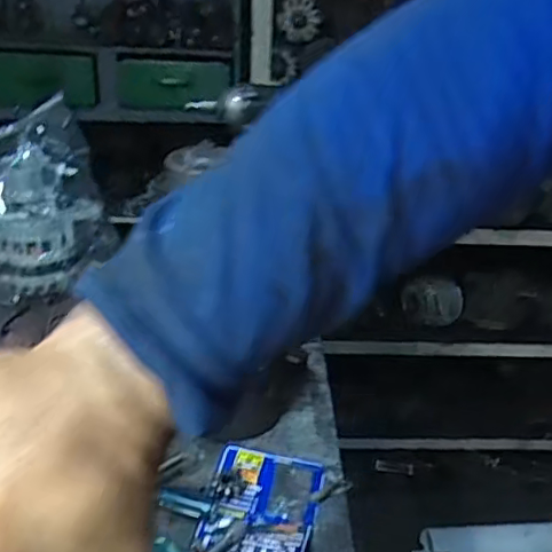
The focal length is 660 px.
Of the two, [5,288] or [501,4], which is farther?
[5,288]

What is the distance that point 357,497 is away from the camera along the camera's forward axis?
5.804ft

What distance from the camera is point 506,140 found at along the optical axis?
9.83 inches

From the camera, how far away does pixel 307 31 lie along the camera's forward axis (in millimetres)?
1339

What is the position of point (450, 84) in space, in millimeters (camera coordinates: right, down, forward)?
(66, -72, 253)

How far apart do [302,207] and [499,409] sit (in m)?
2.141

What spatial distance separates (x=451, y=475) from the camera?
185.8 cm

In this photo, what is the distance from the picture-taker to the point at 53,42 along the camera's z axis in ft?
4.999

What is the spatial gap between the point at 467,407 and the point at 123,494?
2115 millimetres

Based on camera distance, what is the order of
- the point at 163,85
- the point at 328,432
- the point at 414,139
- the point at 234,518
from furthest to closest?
1. the point at 163,85
2. the point at 328,432
3. the point at 234,518
4. the point at 414,139

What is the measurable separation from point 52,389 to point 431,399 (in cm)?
206.2

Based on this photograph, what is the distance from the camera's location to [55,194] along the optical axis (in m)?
0.910

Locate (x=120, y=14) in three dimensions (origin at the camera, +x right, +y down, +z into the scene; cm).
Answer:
(-37.0, -62.2, 158.5)

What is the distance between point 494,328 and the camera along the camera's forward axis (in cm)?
172.1

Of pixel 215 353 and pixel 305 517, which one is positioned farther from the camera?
pixel 305 517

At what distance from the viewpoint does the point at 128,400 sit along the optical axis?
0.232 metres

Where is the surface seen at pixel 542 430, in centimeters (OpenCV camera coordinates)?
(88.0, 50.9, 220.3)

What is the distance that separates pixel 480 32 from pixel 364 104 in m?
0.052

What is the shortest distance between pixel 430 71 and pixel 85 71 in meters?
1.423

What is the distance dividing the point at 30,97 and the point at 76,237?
81.4 centimetres

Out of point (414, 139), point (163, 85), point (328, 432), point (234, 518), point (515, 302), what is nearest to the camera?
point (414, 139)

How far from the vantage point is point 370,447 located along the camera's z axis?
1.821m

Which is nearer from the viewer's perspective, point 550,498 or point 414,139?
point 414,139
